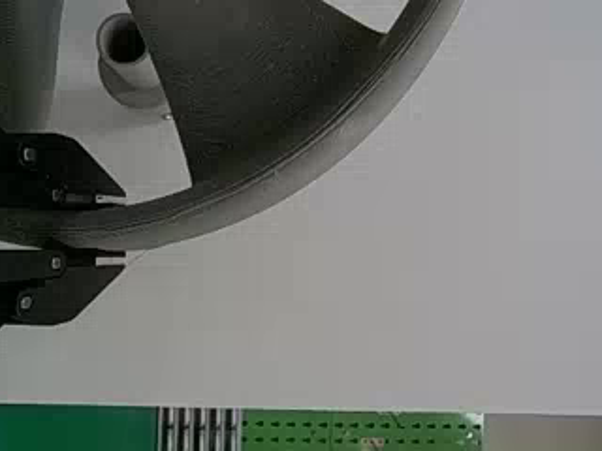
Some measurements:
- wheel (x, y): 264,188
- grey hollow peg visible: yes
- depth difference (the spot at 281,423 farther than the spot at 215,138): 110 cm
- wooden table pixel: no wooden table visible
